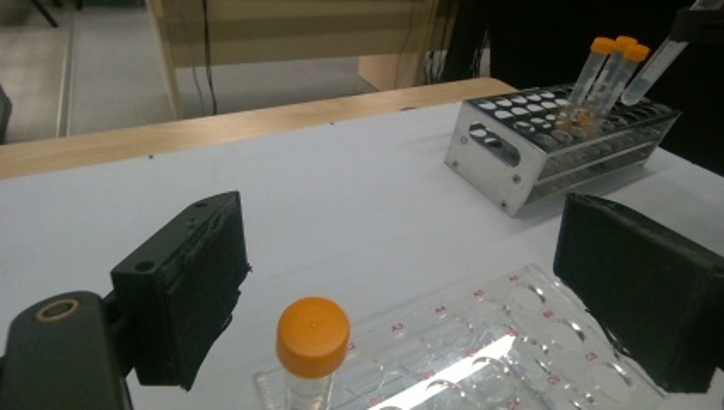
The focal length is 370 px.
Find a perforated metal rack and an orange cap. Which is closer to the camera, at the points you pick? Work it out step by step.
Perforated metal rack: at (523, 154), depth ≈ 32.1 cm
Orange cap: at (313, 328), depth ≈ 10.5 cm
Depths: 10.5 < 32.1
Closer to the camera: orange cap
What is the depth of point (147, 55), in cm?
233.9
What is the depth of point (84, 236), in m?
0.274
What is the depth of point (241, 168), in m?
0.362
